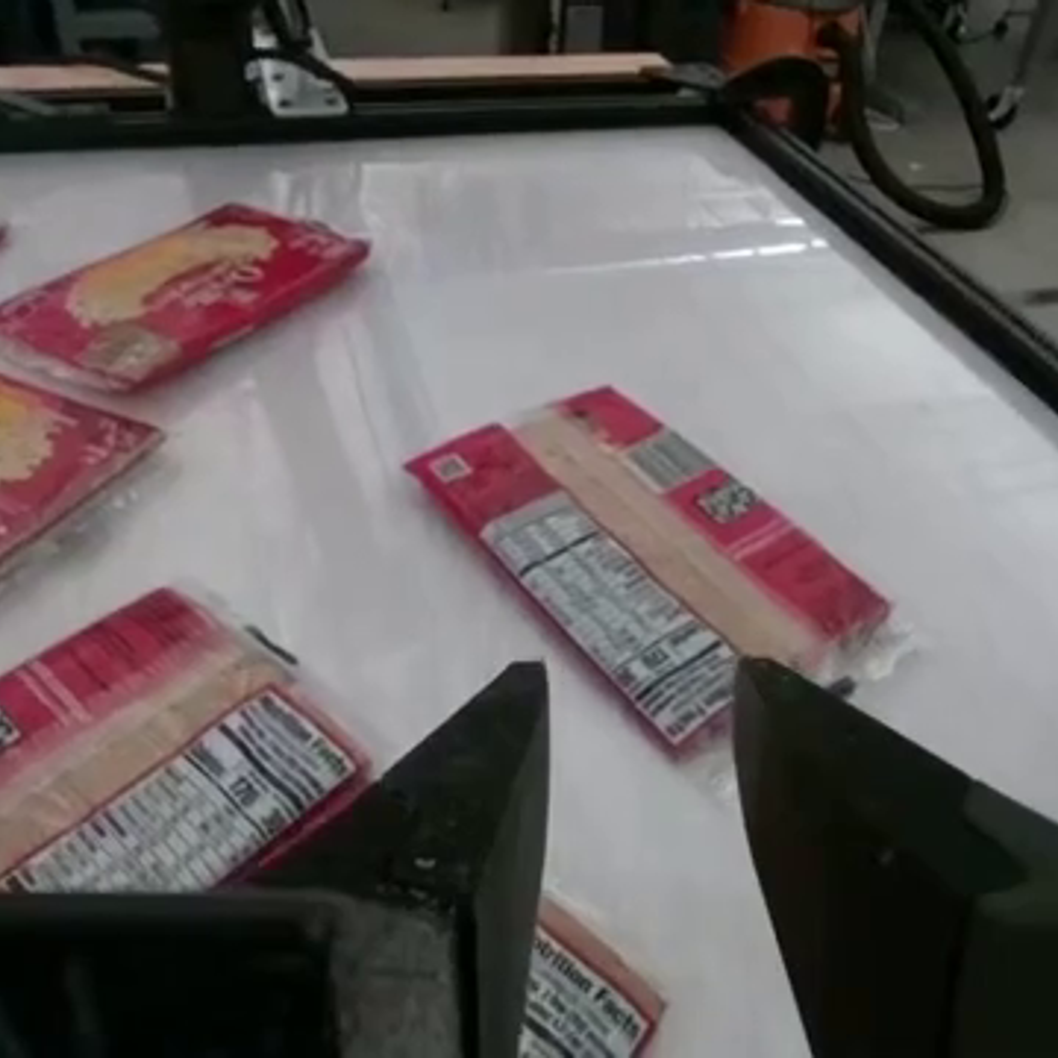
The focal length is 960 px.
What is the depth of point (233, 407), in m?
0.400
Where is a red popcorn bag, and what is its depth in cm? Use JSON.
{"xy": [124, 321], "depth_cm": 42.0}
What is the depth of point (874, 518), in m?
0.377
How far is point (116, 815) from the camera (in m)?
0.246
